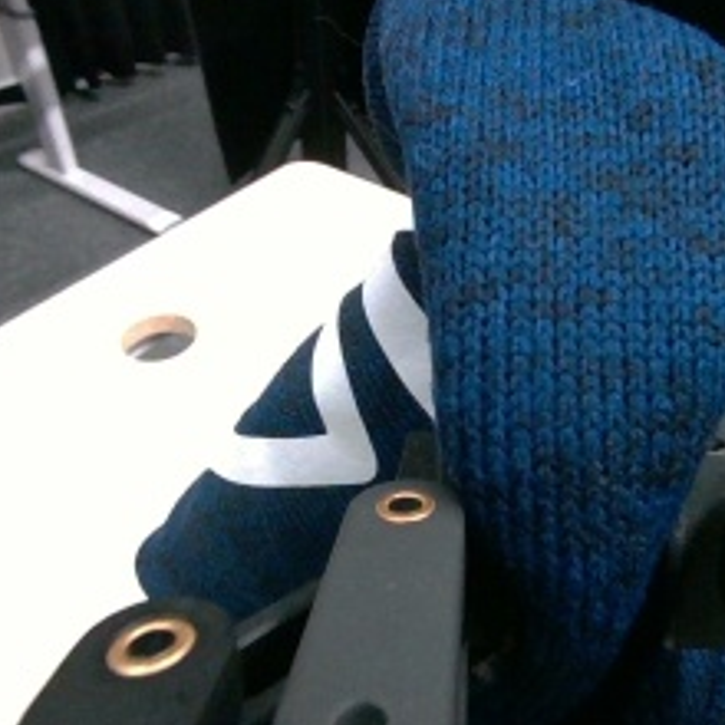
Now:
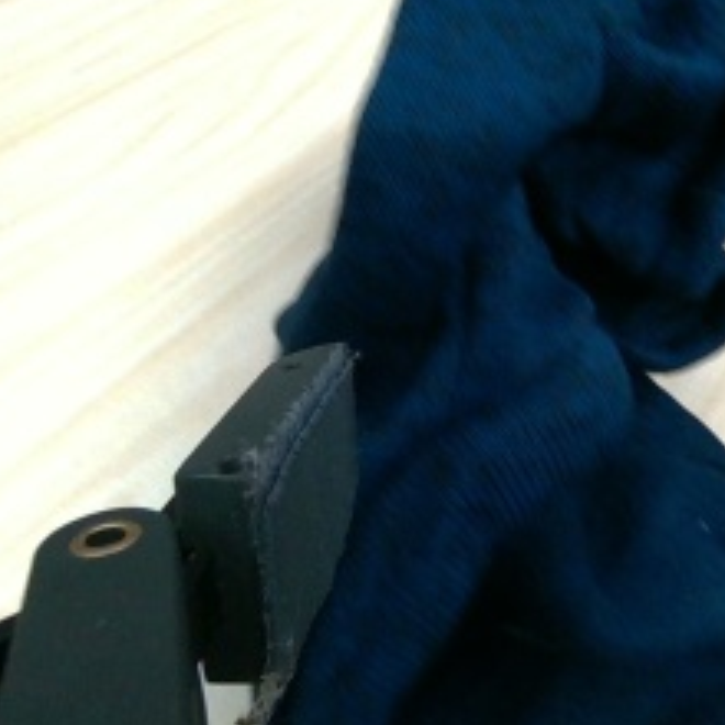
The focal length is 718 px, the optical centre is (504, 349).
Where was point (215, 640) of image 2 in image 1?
on the gripper
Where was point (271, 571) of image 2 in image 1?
on the gripper
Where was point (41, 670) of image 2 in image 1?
on the gripper
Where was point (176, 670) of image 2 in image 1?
on the gripper
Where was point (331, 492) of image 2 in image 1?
on the gripper
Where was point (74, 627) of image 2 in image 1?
on the gripper
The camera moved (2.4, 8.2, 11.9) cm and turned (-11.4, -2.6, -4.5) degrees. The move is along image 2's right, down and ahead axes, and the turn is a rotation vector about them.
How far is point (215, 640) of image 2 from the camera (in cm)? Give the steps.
Match in image 1: it moves with the camera, so can't triangulate
Depth ≈ 7.1 cm
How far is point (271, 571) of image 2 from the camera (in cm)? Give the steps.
Match in image 1: it moves with the camera, so can't triangulate
Depth ≈ 7.1 cm
